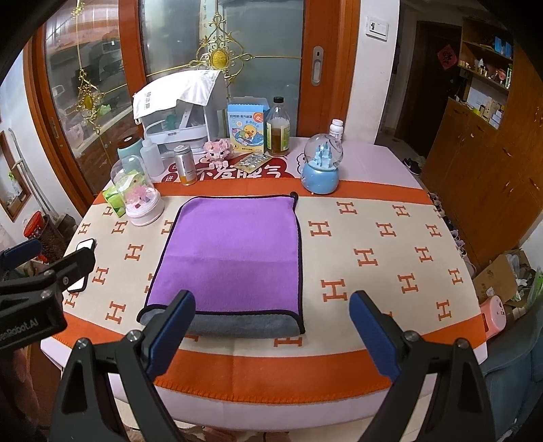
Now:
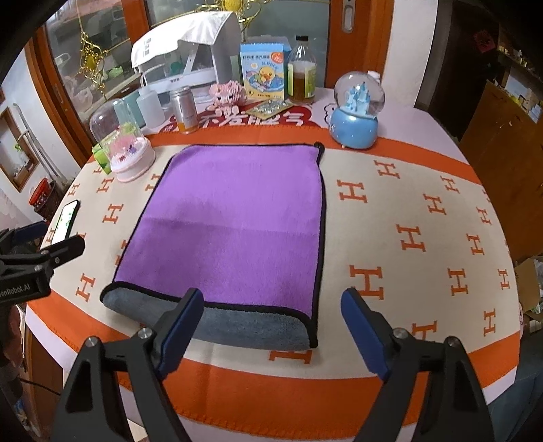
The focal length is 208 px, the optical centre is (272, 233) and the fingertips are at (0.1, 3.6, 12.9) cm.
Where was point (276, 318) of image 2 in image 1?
[276, 317]
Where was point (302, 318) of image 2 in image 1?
[293, 315]
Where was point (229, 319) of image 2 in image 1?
[244, 321]
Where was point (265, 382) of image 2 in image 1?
[273, 362]
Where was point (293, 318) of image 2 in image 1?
[287, 316]
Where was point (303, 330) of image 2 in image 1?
[295, 322]
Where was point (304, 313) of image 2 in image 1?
[293, 312]
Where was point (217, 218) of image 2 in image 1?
[226, 254]
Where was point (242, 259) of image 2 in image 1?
[247, 281]
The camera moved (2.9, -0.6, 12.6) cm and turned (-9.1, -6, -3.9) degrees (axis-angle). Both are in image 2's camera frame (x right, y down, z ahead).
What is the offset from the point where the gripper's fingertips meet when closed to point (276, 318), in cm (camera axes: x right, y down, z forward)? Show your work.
Match in image 1: (276, 317)
Lens distortion: small
With the camera's turn undone = (276, 317) rotated by (9.1, 6, 3.9) degrees = (293, 282)
Shift in y = 282 - 318 = -36 px
Pixels from centre = 282 - 233 = 49 px
Depth = (focal length · move down - pixels from centre · move ahead) / shift = (208 · (-0.6) - 49 · 12.6) / (-36) = (-124.8 - 617.4) / (-36) = -742.2 / (-36) = 20.6 cm
Right of the camera ≈ 0.4 cm
Down from the camera ≈ 8.9 cm
From the fingertips = (right, down, depth) - fingertips = (0.4, 8.9, 20.6) - (0.1, 3.6, 12.9) = (0.3, 5.3, 7.7) cm
Between the fingers? no
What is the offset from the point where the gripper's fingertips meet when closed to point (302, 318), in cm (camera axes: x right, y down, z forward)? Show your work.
Match in image 1: (293, 315)
Lens distortion: small
With the camera's turn undone = (293, 315) rotated by (9.1, 6, 3.9) degrees = (309, 282)
Shift in y = 282 - 318 = -36 px
Pixels from centre = 282 - 233 = 49 px
Depth = (focal length · move down - pixels from centre · move ahead) / shift = (208 · (-0.6) - 49 · 12.6) / (-36) = (-124.8 - 617.4) / (-36) = -742.2 / (-36) = 20.6 cm
Right of the camera ≈ 3.2 cm
Down from the camera ≈ 9.0 cm
From the fingertips = (right, down, depth) - fingertips = (3.2, 9.0, 20.6) - (0.1, 3.6, 12.9) = (3.1, 5.4, 7.7) cm
Between the fingers? no
